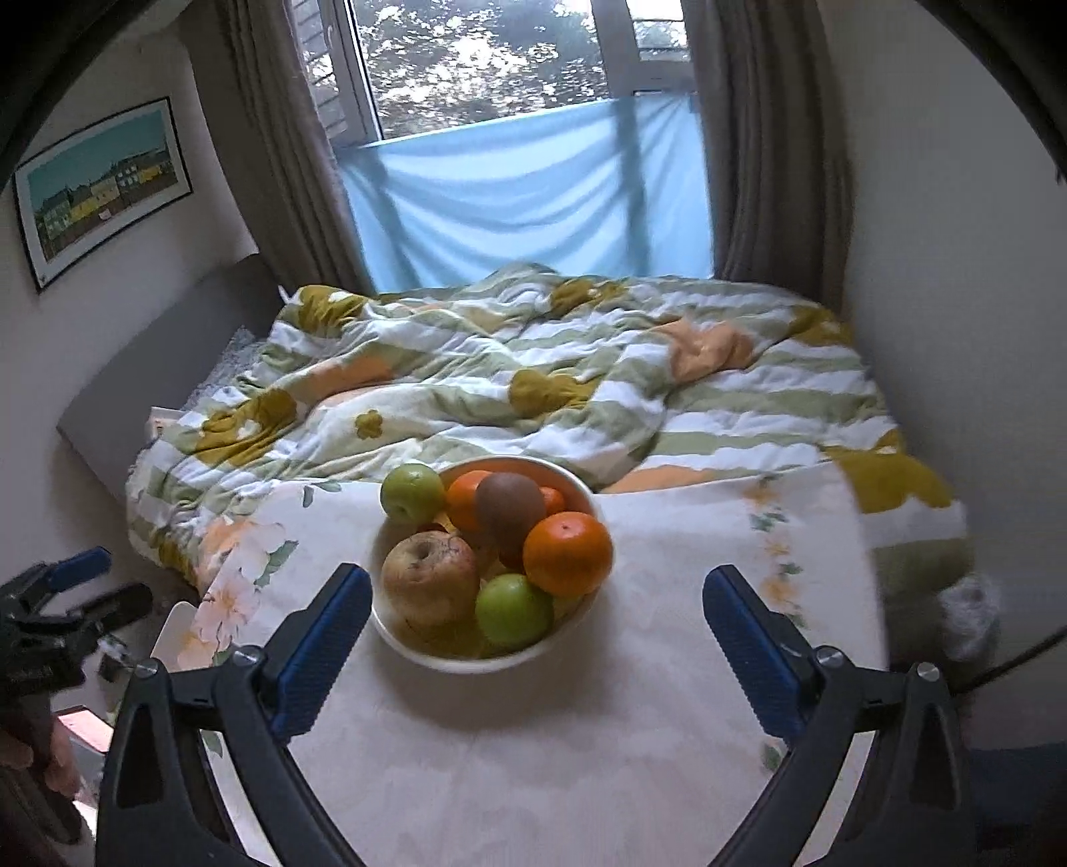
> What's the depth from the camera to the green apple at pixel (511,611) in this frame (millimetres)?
251
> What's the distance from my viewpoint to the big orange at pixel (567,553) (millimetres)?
248
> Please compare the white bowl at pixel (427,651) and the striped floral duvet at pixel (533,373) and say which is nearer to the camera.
white bowl
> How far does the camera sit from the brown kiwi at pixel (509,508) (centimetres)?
28.8
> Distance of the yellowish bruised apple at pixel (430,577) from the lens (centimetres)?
25.7
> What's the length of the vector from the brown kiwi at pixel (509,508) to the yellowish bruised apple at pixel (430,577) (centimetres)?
7.4
